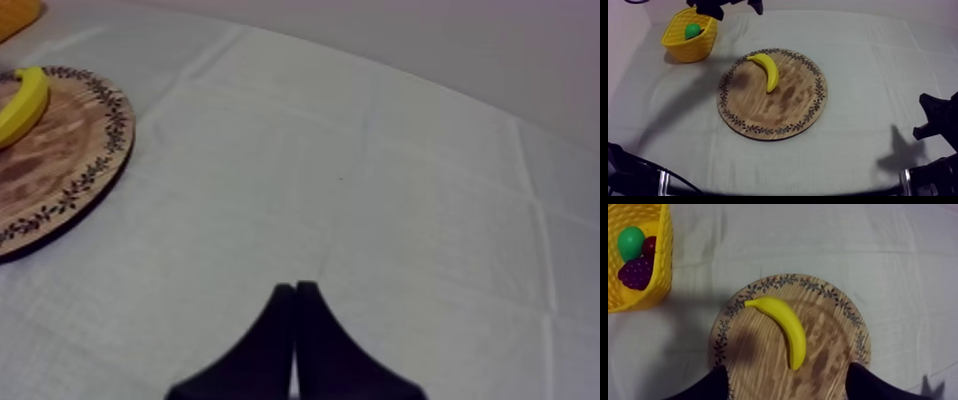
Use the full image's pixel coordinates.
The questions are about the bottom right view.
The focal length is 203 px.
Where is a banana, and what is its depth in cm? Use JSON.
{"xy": [785, 326], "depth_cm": 38.7}
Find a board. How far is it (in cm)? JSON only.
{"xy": [832, 361], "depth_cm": 40.2}
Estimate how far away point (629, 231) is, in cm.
32.0
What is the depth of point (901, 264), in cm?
46.1
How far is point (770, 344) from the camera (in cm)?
39.8
